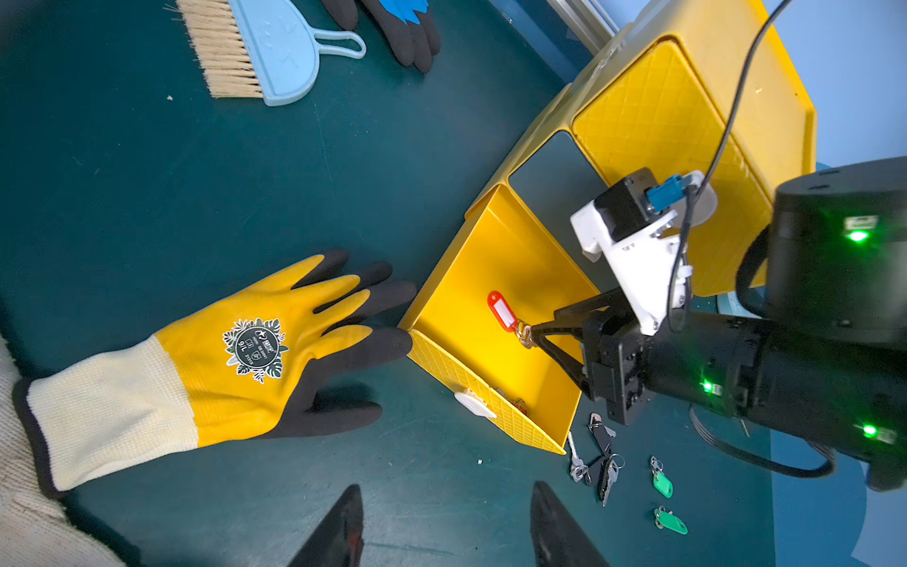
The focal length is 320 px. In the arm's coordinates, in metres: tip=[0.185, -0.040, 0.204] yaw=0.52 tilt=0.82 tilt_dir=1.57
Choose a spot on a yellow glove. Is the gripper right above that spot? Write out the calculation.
Yellow glove: at (255, 343)
Going straight down, the gripper lands at: (341, 418)
Error right in the picture ≈ -0.062 m
Error up in the picture ≈ 0.051 m
Picture right, in the arm's axes = (cos(yaw), sin(yaw)) = (cos(0.52), sin(0.52)) = (0.868, 0.497)
Picture up, in the arm's axes = (-sin(yaw), cos(yaw)) = (-0.497, 0.868)
Move = error right × picture right + error up × picture up = -0.062 × (0.868, 0.497) + 0.051 × (-0.497, 0.868) = (-0.079, 0.013) m
New position = tip + move = (0.185, -0.040) + (-0.079, 0.013) = (0.106, -0.027) m
Distance to move = √((-0.079)² + 0.013²) = 0.080 m
Lined up (within 0.02 m)? 0.080 ≥ 0.02, so no
